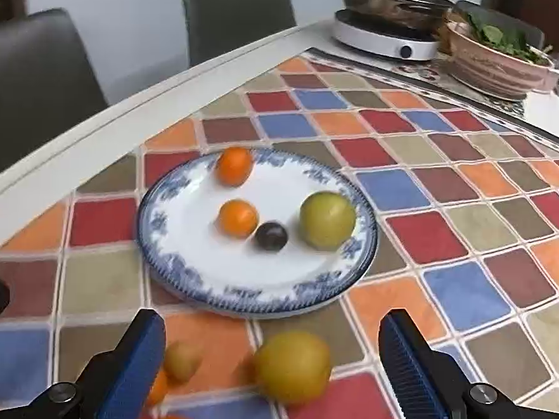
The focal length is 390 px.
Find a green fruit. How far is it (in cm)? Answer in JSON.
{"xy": [292, 360], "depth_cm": 21.7}
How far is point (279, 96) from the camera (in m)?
0.58
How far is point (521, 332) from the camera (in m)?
0.28
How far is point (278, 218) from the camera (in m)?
0.37
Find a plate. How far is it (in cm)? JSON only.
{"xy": [229, 275], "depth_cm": 31.3}
